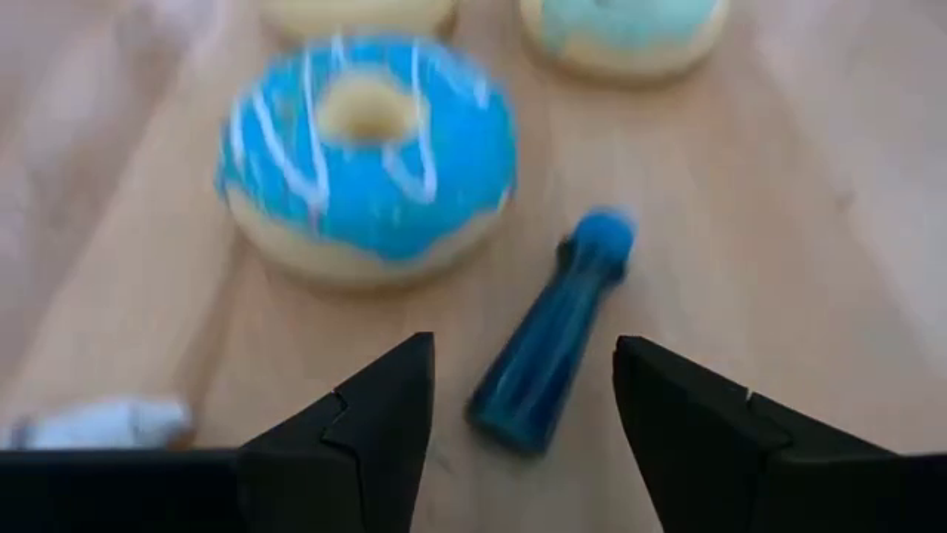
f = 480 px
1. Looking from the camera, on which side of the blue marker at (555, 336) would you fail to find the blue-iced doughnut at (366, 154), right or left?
right
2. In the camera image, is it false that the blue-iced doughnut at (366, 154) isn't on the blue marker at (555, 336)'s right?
no
